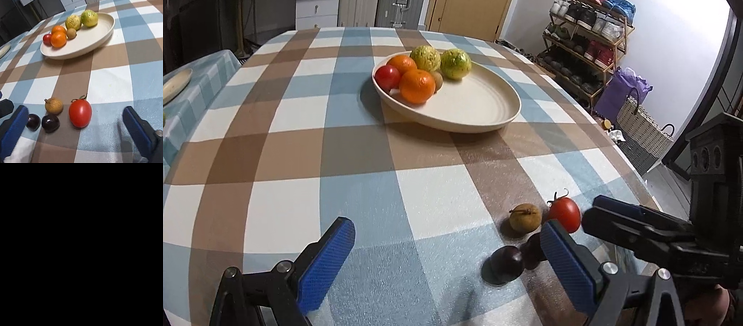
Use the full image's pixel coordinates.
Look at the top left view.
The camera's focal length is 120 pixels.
[INFO] estimated width of the tomato near (80, 113): 1.2 in
[INFO] d(the tomato near (80, 113), the plate near (95, 44)): 5.5 in
[INFO] closer to camera (the brown fruit near (53, 106) vs the plate near (95, 44)): the brown fruit
